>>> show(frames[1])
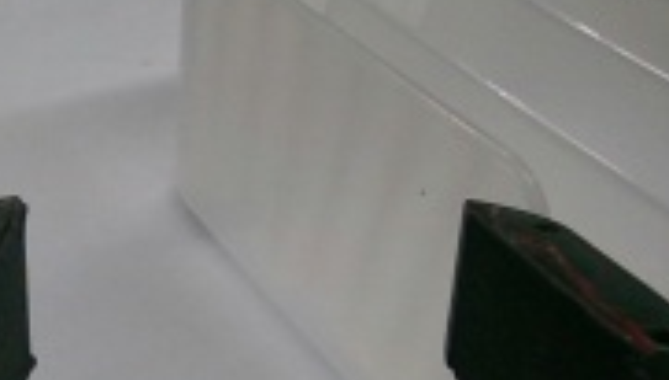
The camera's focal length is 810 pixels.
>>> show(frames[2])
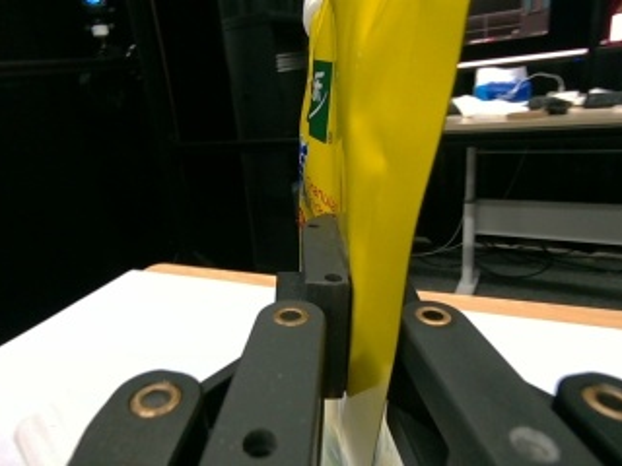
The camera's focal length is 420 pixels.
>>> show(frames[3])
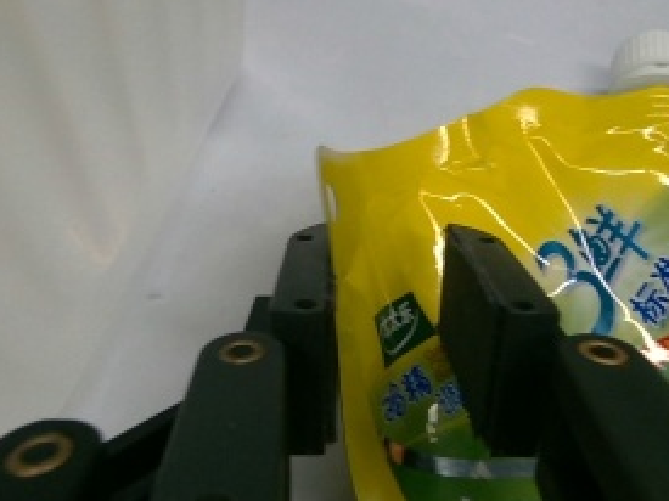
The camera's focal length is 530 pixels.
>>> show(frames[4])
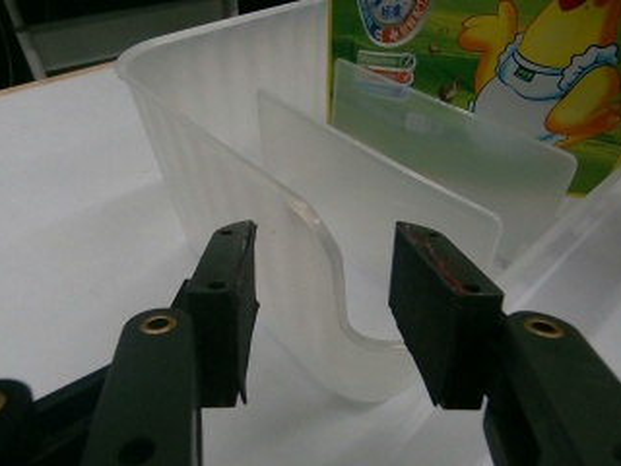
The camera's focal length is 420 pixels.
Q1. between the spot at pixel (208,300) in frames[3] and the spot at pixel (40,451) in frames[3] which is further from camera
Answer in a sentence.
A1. The spot at pixel (208,300) in frames[3] is further away.

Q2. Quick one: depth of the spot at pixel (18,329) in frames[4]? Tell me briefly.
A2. Roughly 0.172 meters from the viewpoint.

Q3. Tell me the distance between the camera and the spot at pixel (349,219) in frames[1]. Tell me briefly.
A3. Looks like 0.193 meters.

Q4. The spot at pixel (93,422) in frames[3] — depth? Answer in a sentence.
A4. I'd say 0.104 meters.

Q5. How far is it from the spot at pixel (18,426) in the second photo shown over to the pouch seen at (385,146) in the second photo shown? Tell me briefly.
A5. Around 0.490 meters, point to point.

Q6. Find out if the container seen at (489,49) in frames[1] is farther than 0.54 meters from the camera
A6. nope

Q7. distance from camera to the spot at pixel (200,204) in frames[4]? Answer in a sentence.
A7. Its depth is about 0.179 meters.

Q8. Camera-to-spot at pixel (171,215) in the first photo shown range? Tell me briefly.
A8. Approximately 0.247 meters.

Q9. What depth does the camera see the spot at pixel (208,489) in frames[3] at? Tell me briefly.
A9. Estimated at 0.047 meters.

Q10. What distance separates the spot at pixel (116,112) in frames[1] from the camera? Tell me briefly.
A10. 0.279 meters or so.

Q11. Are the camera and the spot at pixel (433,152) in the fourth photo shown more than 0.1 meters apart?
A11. yep

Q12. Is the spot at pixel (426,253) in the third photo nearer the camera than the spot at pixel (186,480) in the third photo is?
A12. nope

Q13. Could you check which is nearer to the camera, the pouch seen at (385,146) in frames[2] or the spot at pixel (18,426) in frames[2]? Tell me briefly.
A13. The pouch seen at (385,146) in frames[2].

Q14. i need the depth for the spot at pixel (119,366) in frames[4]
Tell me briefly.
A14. Estimated at 0.059 meters.

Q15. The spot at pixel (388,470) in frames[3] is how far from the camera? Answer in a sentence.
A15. I'd say 0.080 meters.

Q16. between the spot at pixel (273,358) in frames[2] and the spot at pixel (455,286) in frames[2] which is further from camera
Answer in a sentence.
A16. It would be the spot at pixel (455,286) in frames[2].

